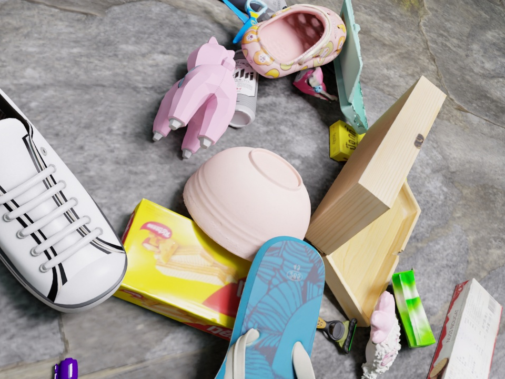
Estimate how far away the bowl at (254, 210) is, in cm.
53.4
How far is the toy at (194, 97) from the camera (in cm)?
56.6
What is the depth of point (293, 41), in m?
0.620
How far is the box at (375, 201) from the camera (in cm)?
64.2
